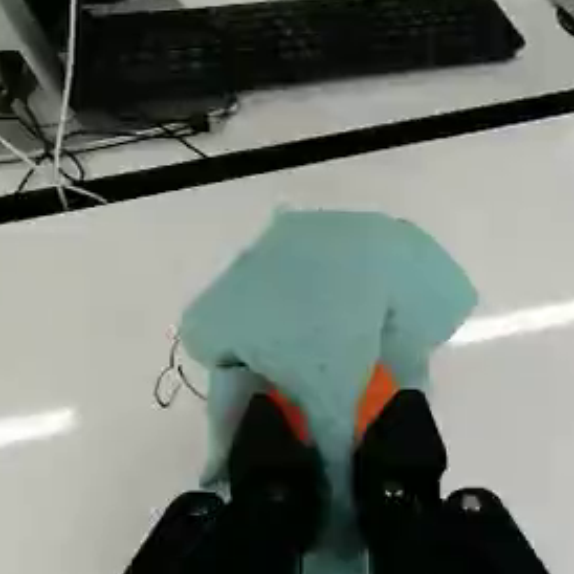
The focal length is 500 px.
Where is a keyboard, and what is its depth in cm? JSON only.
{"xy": [145, 57], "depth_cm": 48.8}
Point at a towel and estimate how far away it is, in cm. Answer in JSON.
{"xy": [338, 292], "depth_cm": 14.6}
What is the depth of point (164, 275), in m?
0.399
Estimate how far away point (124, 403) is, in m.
0.349
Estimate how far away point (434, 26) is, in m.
0.511
